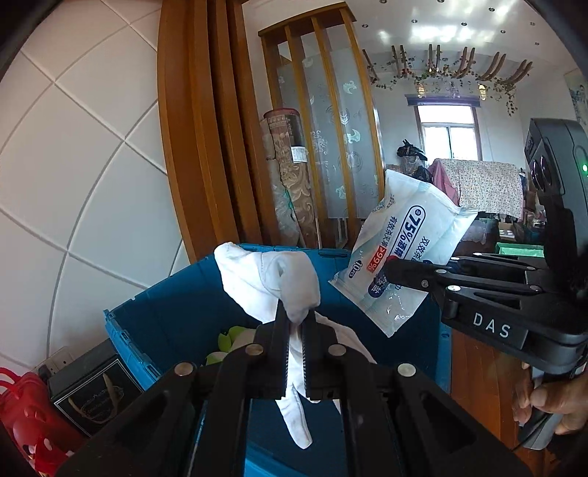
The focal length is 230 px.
In this image, the depth of point [482, 279] is roughly 0.3 feet.
The white cloth at [272, 283] lies at roughly 0.4 feet from the camera.
Comparing point [139, 218] with point [451, 155], the nearer to the camera is point [139, 218].
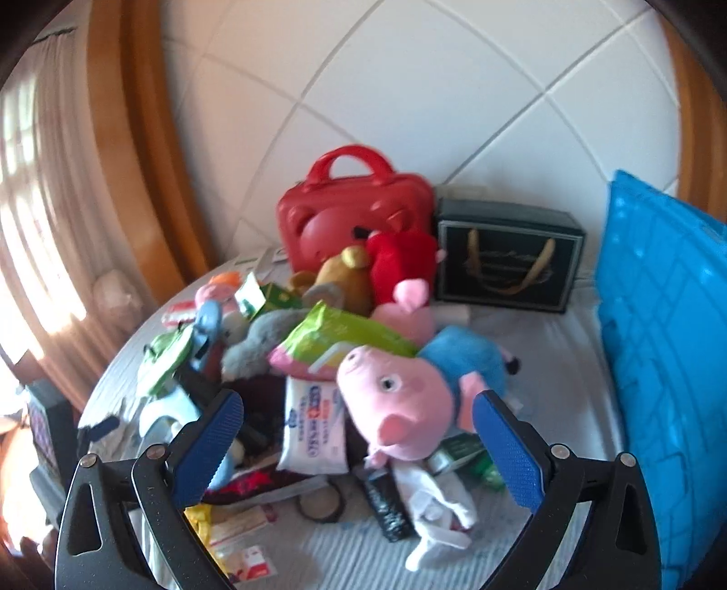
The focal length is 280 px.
In this image, the depth of the dark gift bag at [509, 259] is roughly 1.4 feet.
Point [434, 515] lies at roughly 0.7 feet from the camera.
Comparing point [212, 390] with the pink pig plush at [409, 400], the nearer to the camera is the pink pig plush at [409, 400].
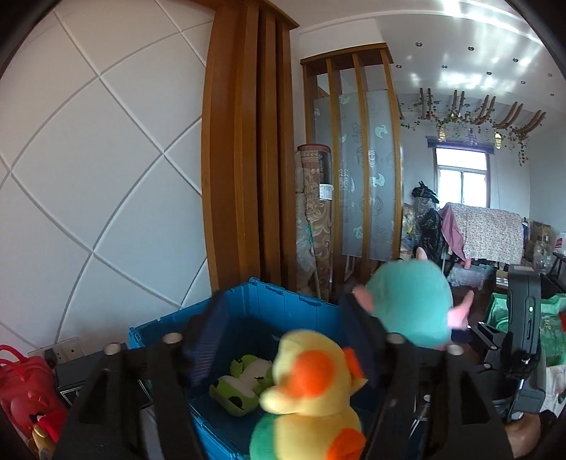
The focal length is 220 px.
In this image, the depth of the rolled carpet at [313, 219] is roughly 4.0 feet.
The blue plastic crate at [283, 304] lies at roughly 1.9 feet from the camera.
Comparing the slatted wooden screen at [353, 151] with the brown wooden column at [247, 151], the nearer to the camera is the brown wooden column.
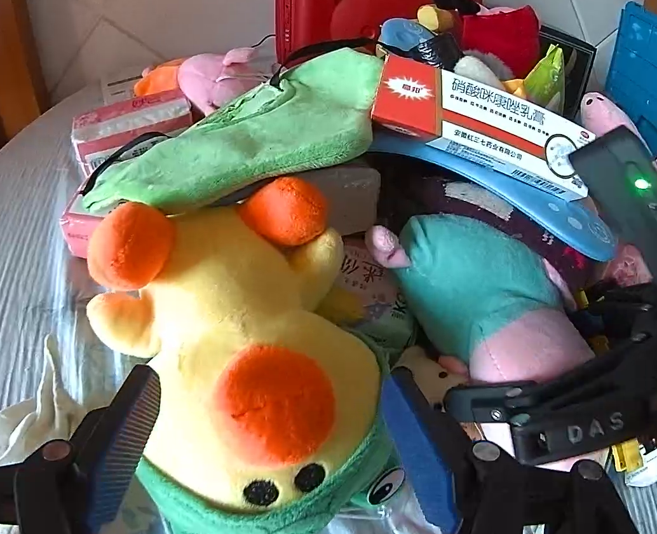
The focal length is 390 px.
In this image, the depth of the green cloth at [244, 140] is roughly 0.6 feet.
Point [499, 312] lies at roughly 0.6 feet from the camera.
Comparing point [179, 237] with point [413, 43], the nearer to the camera is point [179, 237].
